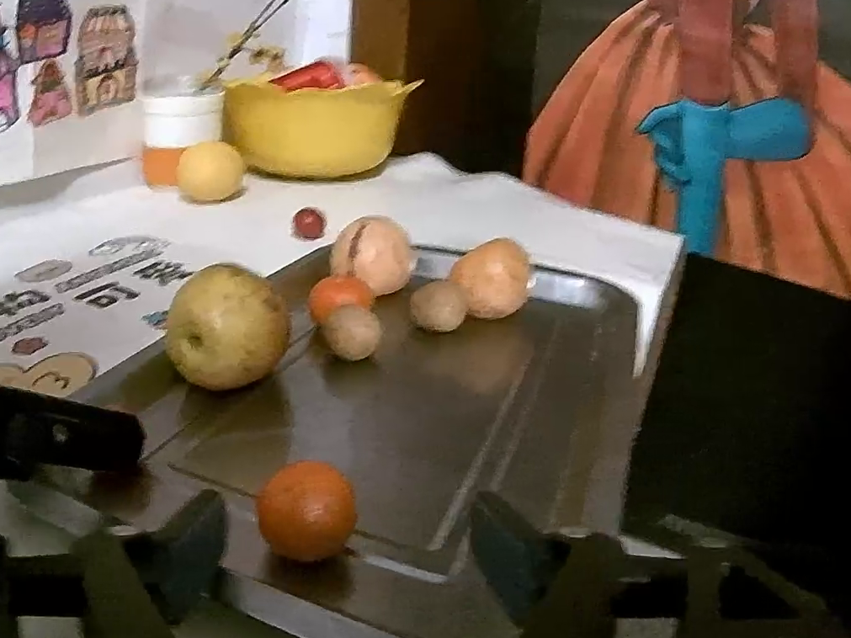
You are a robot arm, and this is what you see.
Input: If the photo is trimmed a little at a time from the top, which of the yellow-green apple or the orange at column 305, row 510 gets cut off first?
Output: the yellow-green apple
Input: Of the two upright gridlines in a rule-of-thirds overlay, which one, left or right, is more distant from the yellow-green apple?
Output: right
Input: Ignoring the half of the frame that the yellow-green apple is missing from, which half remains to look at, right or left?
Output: left
